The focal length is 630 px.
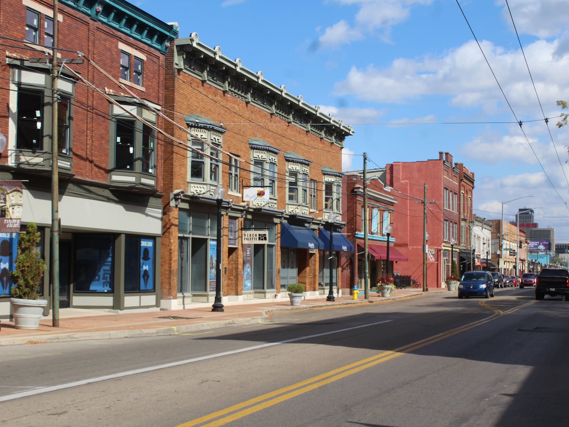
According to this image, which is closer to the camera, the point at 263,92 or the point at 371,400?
the point at 371,400

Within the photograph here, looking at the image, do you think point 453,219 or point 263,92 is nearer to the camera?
point 263,92

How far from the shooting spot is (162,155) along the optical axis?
26.6m

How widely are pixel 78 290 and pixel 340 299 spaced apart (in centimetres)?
1854

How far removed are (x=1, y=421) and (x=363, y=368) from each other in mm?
6080

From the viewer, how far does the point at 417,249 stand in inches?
2483

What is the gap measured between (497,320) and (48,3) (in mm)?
18644

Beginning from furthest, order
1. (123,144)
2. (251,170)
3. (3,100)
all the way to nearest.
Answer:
(251,170) > (123,144) > (3,100)

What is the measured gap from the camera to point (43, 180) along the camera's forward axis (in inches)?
793

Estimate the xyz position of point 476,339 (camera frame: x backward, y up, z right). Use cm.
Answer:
(-1611, -321, 489)

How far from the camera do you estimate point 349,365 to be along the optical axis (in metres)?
11.4

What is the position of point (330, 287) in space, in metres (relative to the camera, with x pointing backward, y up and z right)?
(-35.36, -4.16, 2.55)

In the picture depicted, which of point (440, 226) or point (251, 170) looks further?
point (440, 226)

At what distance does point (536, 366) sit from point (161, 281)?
17608 millimetres

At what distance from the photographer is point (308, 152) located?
39086 mm

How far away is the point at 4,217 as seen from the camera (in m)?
18.4

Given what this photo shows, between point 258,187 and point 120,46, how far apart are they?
9812mm

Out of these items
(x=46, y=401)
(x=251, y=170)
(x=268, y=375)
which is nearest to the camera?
(x=46, y=401)

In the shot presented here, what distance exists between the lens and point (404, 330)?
59.2ft

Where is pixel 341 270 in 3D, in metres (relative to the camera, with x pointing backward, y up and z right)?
(-44.73, -4.02, 4.02)

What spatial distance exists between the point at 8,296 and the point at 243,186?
1459 centimetres

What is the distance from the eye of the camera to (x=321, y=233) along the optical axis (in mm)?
39987

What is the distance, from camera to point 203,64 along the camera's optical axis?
1135 inches
